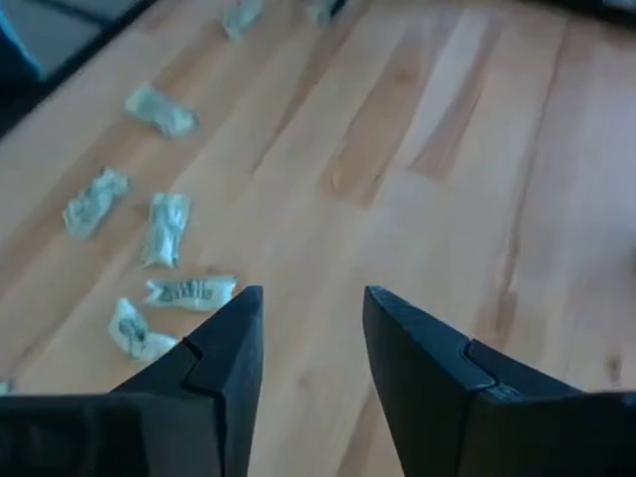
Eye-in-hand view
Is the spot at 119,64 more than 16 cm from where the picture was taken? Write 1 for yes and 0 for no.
1

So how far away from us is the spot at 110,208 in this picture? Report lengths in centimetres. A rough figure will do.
About 29 cm.

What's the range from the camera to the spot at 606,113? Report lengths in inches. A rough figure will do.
About 15 in.

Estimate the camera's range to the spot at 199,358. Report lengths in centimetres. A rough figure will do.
About 7 cm.

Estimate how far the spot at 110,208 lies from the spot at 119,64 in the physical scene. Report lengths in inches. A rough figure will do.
About 6 in.

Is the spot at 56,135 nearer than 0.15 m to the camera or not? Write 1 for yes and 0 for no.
0

